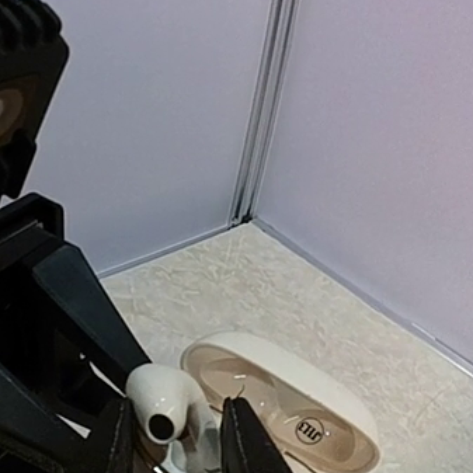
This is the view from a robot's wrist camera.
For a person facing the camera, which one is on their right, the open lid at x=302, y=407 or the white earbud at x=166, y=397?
the white earbud

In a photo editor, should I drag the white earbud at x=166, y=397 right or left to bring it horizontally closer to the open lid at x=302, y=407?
right

